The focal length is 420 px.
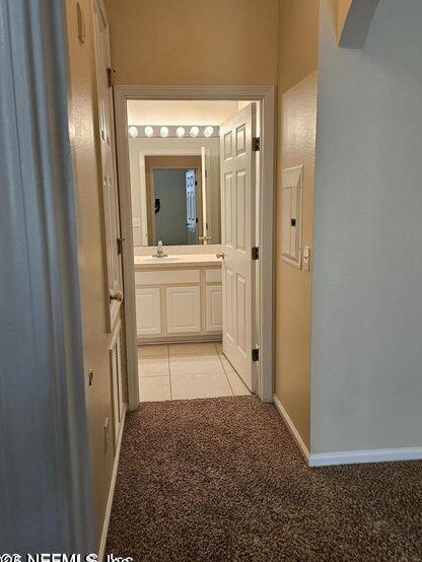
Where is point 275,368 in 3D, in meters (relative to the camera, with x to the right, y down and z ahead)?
(0.45, 0.61, 2.96)

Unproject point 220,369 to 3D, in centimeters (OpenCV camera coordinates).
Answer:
(8, 76, 363)

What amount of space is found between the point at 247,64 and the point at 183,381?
237 centimetres

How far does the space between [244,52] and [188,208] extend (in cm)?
210

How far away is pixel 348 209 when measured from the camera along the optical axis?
2.10 meters

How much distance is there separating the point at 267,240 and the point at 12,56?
2.39m

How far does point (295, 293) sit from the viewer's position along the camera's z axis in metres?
2.43

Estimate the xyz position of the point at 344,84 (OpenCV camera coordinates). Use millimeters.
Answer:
(642, -945, 1989)

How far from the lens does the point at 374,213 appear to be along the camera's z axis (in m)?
2.12

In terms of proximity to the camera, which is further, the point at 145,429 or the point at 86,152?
the point at 145,429

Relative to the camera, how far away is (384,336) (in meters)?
2.24

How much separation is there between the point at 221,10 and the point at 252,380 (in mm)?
2508

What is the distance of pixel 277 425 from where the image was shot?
2706mm

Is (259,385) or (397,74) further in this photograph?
(259,385)

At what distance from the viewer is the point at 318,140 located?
6.65ft

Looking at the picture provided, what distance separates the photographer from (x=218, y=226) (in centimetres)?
464

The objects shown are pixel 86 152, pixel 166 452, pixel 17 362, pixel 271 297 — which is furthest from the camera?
pixel 271 297

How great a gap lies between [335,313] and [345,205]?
56cm

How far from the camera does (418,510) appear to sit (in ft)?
6.44

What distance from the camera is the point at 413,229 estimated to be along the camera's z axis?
216cm

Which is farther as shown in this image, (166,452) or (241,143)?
(241,143)

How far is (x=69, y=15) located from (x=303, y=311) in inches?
67.3

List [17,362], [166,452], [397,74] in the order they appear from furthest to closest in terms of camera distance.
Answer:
1. [166,452]
2. [397,74]
3. [17,362]
